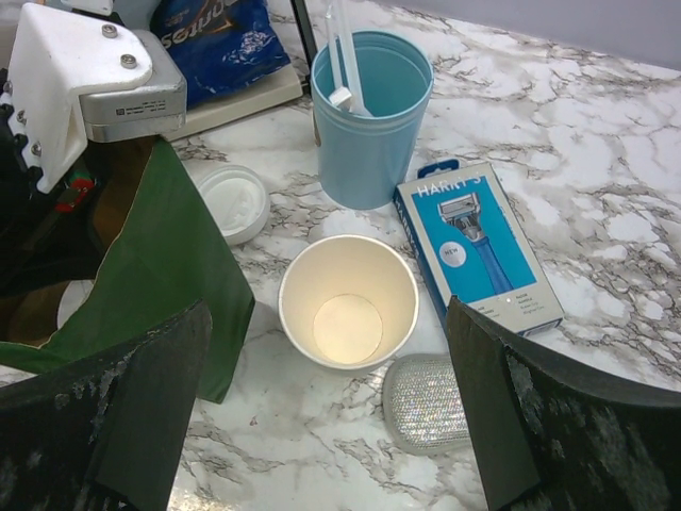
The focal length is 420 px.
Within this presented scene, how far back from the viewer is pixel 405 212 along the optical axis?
17.94 inches

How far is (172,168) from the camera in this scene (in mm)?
212

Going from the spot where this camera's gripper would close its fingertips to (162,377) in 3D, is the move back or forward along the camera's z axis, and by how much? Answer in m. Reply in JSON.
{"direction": "back", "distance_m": 0.038}

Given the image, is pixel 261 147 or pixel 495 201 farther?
pixel 261 147

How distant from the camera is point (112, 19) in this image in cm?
17.5

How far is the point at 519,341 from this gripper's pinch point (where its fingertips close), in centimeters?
6.7

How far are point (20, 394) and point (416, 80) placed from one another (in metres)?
0.398

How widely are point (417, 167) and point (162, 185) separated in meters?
0.362

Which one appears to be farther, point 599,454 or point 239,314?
point 239,314

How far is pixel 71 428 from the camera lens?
2.93 inches

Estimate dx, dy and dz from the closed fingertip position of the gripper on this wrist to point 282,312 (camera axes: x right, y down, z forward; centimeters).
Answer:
(-3.2, 1.4, 11.2)

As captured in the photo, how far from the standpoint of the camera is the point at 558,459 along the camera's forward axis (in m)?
0.073

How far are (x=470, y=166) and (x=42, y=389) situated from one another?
1.513 ft

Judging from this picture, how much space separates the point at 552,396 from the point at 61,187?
0.198 metres

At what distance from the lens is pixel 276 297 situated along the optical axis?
449mm

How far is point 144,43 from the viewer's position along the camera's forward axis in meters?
0.174

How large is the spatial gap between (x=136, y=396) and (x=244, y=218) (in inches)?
14.65

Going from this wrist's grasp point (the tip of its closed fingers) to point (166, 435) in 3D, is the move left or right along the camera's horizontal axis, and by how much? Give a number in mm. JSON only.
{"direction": "left", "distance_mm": 42}

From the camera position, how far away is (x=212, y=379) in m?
0.354

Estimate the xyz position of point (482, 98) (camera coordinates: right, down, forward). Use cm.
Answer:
(18.5, -21.2, 55.3)

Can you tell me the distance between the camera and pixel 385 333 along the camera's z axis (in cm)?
33.8

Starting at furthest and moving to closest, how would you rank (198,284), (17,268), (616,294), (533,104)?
(533,104) → (616,294) → (198,284) → (17,268)

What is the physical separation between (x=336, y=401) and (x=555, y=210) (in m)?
0.336

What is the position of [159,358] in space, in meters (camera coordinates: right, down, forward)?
(-0.049, 0.026, 0.109)

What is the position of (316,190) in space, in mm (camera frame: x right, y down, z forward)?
(-32, -80, 498)

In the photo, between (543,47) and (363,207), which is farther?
(543,47)

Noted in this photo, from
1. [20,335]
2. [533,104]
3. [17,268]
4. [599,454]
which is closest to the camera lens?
[599,454]
